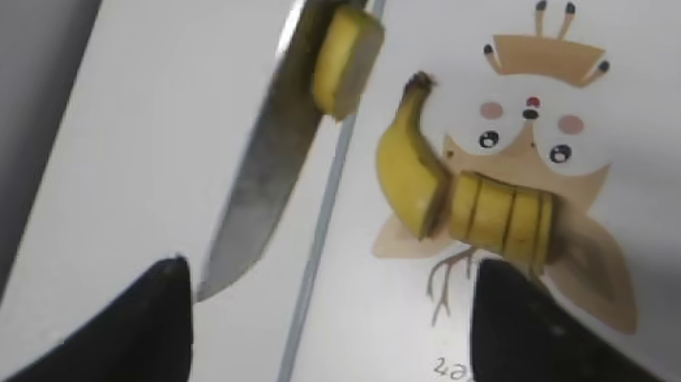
[INFO] side shift to align with the banana at (414, 179): right by 5 centimetres
[INFO] fingertip plane to the banana at (414, 179): 22 centimetres
